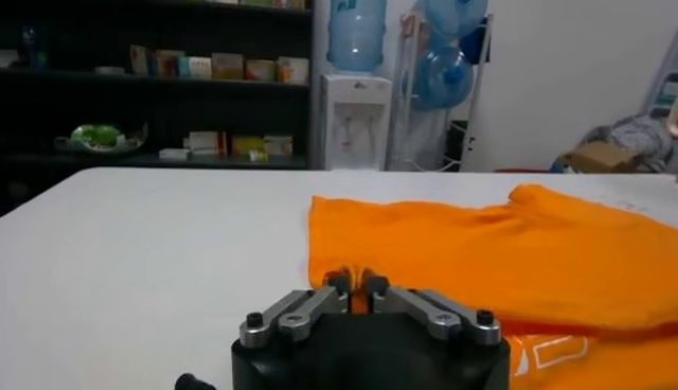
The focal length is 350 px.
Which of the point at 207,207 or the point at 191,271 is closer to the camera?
the point at 191,271

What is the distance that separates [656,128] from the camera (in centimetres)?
204.4

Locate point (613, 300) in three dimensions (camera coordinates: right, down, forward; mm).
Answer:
(266, 96, 335)

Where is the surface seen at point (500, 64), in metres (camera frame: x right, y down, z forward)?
(0.908, -0.768, 1.955)

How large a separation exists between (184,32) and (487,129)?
5.670 ft

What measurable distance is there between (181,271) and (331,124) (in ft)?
4.248

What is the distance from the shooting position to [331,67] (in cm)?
162.1

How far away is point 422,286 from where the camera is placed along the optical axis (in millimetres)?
341

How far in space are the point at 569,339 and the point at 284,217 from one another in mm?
333

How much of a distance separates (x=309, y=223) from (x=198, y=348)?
209 millimetres

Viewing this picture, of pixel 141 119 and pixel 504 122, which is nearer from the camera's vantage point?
pixel 141 119

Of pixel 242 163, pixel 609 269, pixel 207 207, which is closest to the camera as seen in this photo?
pixel 609 269

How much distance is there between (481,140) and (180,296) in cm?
209.5

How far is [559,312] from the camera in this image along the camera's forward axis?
313mm

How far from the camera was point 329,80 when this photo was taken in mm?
1491

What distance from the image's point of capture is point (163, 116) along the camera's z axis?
5.855 feet

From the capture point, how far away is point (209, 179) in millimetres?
576

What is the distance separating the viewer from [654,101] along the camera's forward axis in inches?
83.01

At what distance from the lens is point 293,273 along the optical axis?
1.164 feet

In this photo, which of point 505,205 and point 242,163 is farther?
point 242,163

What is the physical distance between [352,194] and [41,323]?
0.392m

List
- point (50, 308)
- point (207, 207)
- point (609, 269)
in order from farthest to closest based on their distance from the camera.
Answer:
1. point (207, 207)
2. point (609, 269)
3. point (50, 308)

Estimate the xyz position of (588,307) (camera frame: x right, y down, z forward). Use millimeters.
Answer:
(231, 99, 321)
